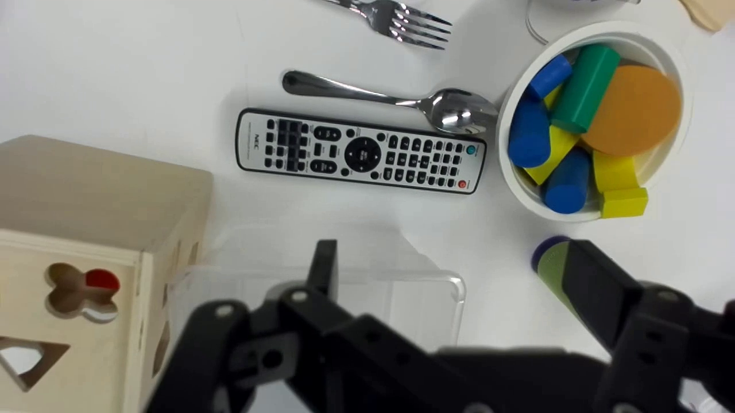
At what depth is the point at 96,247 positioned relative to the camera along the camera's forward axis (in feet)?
0.724

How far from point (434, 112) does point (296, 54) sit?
0.395ft

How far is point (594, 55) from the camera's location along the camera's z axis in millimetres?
315

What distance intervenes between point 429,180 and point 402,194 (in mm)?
31

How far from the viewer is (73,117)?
32.5 cm

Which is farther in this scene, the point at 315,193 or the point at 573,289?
the point at 315,193

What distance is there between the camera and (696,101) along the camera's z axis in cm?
39.0

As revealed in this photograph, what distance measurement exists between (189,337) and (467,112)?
0.302 metres

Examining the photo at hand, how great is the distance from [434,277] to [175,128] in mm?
235

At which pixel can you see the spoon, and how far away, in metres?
[430,106], 0.351 metres

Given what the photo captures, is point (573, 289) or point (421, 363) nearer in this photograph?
point (421, 363)

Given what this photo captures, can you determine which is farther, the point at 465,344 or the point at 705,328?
the point at 465,344

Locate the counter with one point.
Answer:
(115,69)

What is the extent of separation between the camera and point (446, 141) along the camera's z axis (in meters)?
0.356

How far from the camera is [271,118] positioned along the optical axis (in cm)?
32.8

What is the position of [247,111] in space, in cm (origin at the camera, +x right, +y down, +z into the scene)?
(-9.6, -7.5, 32.6)

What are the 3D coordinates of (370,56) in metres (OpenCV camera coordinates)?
(0.000, -0.122, 0.337)

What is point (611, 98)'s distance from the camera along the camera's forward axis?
0.322 m

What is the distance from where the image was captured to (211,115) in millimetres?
338
